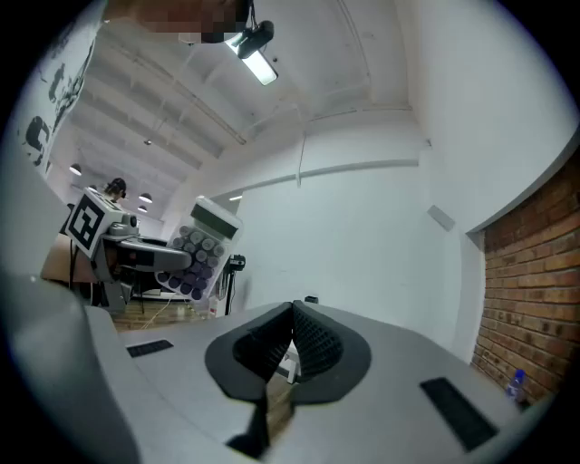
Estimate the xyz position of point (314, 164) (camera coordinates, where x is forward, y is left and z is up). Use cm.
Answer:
(157.9, -27.7, 81.4)

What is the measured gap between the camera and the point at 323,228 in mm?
1320

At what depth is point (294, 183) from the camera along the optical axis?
1.698 metres

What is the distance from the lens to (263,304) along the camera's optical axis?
1394 mm

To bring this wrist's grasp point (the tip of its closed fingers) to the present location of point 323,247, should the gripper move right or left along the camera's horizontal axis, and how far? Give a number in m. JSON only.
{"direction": "right", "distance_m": 0.312}

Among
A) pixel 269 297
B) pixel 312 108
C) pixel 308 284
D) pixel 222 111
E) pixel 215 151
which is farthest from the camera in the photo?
pixel 215 151

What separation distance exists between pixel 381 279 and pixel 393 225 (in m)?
0.464

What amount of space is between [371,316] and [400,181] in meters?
1.224

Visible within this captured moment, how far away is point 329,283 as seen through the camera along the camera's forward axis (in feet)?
3.713

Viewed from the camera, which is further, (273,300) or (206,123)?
(206,123)

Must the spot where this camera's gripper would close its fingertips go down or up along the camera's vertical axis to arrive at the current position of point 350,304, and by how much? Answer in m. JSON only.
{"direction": "down", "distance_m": 0.550}

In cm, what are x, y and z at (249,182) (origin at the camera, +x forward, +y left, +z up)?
(212.3, 68.6, 78.5)

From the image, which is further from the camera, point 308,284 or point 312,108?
point 312,108

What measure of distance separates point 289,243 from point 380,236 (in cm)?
88.4

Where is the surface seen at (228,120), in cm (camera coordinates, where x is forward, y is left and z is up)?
(227.4, 131.9, 230.5)

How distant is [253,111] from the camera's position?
7.068 feet

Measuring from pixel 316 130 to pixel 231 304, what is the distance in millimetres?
2796

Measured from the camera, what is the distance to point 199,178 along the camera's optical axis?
151.49 inches

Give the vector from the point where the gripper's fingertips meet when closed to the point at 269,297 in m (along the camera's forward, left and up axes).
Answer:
(1.275, 0.230, -0.675)

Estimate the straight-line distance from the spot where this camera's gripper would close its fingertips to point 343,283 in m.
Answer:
1.135

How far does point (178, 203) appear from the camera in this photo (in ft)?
14.491

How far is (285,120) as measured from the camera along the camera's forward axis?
7.533 feet

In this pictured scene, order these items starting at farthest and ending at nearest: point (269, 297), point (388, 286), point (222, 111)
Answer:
point (222, 111) → point (269, 297) → point (388, 286)

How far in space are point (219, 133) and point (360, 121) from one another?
10.864 feet

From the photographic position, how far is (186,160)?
11.573ft

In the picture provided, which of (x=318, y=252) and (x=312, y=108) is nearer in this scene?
(x=318, y=252)

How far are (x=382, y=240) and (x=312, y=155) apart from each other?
1334 mm
